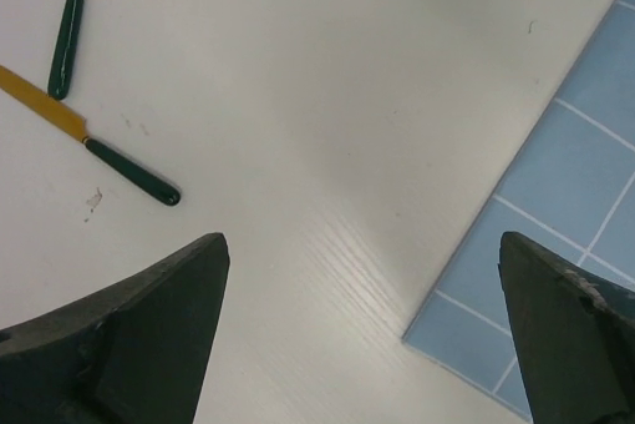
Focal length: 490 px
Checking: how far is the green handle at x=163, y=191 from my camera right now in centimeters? 36.4
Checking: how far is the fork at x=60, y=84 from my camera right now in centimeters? 36.4
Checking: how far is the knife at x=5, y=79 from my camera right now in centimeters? 37.1
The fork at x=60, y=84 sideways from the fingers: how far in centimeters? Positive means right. -22.9
